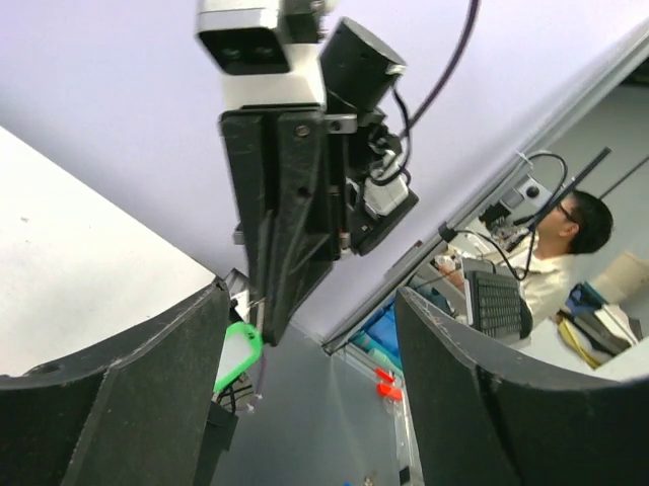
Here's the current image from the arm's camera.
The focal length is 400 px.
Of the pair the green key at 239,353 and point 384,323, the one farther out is point 384,323.
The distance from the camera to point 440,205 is 32 in.
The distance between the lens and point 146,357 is 3 in.
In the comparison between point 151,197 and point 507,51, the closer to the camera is point 507,51.
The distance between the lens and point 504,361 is 3 in.
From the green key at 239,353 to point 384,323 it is 40 in.
